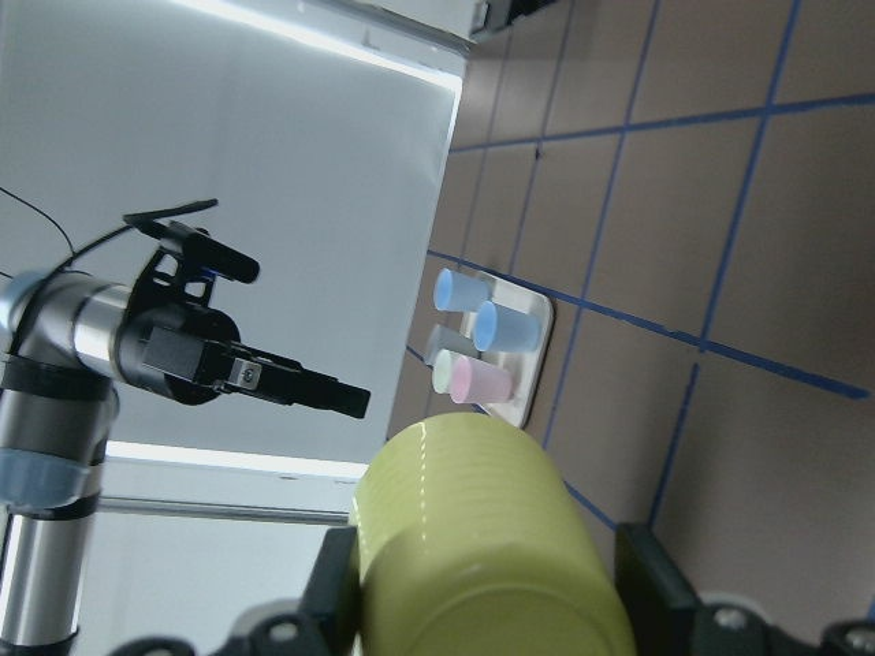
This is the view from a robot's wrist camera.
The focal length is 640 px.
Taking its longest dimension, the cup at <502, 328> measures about ten centimetres.
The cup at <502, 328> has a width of seven centimetres.
